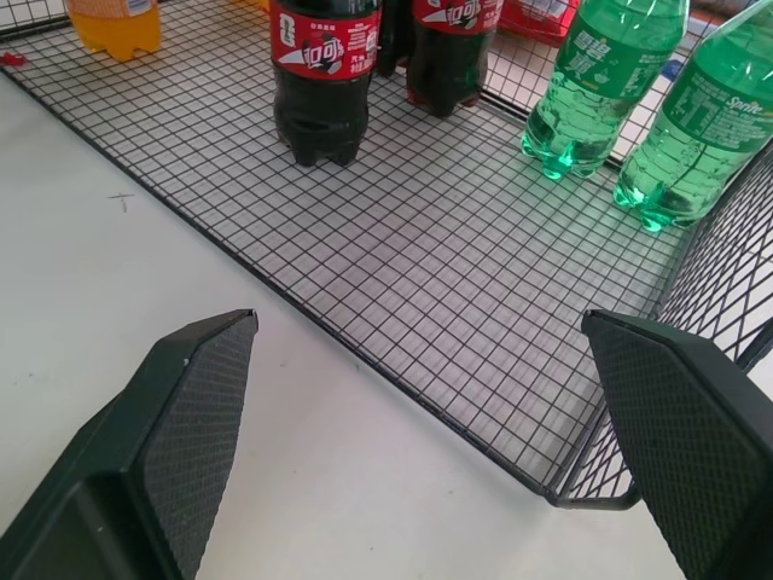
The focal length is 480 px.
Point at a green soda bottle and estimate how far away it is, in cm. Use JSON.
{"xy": [619, 45], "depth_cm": 26.0}
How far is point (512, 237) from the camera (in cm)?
30.1
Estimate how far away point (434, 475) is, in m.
0.203
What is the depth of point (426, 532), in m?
0.189
